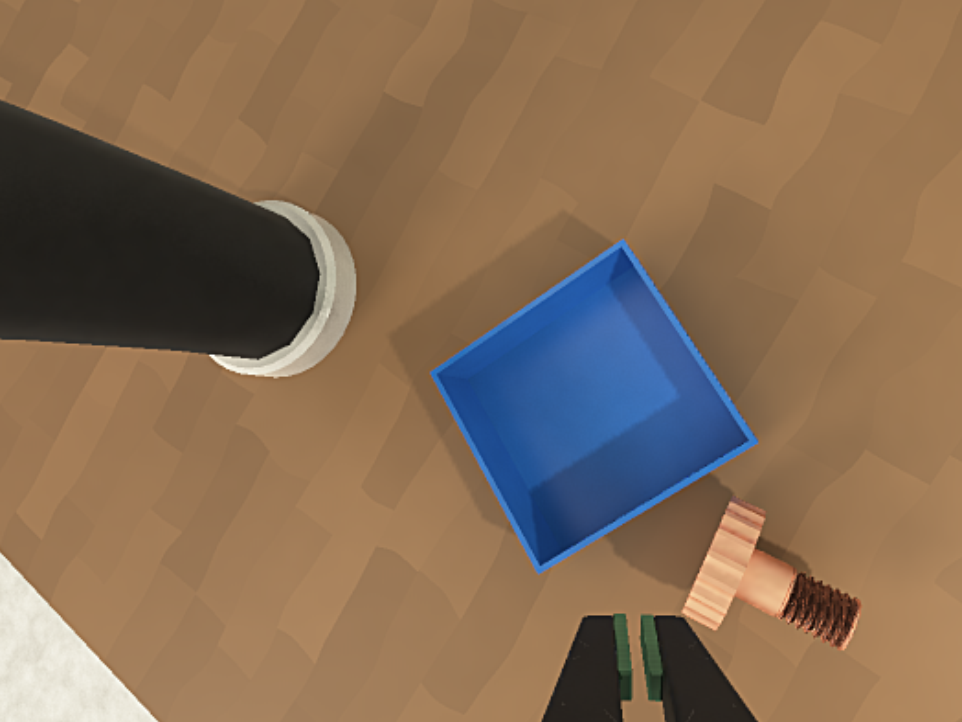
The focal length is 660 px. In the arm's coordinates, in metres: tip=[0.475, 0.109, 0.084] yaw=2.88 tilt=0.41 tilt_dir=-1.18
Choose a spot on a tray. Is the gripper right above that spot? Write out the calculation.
Tray: at (590, 406)
Where the gripper would land: (700, 519)
Offset right in the image ≈ -0.047 m
Offset up in the image ≈ 0.047 m
Image right, in the arm's axes = (cos(yaw), sin(yaw)) = (cos(2.88), sin(2.88)) = (-0.966, 0.259)
Image up, in the arm's axes = (-sin(yaw), cos(yaw)) = (-0.259, -0.966)
Move = offset right · image right + offset up · image up = -0.047 · (-0.966, 0.259) + 0.047 · (-0.259, -0.966) = (0.033, -0.058) m
New position = tip + move = (0.475, 0.109) + (0.033, -0.058) = (0.508, 0.051) m
Length of the move = √(0.033² + (-0.058)²) = 0.067 m
Lined up (within 0.02 m)? 0.067 ≥ 0.02, so no
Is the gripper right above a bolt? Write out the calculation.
Bolt: at (766, 583)
Where the gripper would land: (700, 519)
Offset right in the image ≈ 0.026 m
Offset up in the image ≈ -0.017 m
Image right, in the arm's axes = (cos(yaw), sin(yaw)) = (cos(2.88), sin(2.88)) = (-0.966, 0.259)
Image up, in the arm's axes = (-sin(yaw), cos(yaw)) = (-0.259, -0.966)
Move = offset right · image right + offset up · image up = 0.026 · (-0.966, 0.259) + (-0.017) · (-0.259, -0.966) = (-0.021, 0.023) m
New position = tip + move = (0.475, 0.109) + (-0.021, 0.023) = (0.454, 0.132) m
Length of the move = √((-0.021)² + 0.023²) = 0.031 m
Lined up (within 0.02 m)? 0.031 ≥ 0.02, so no
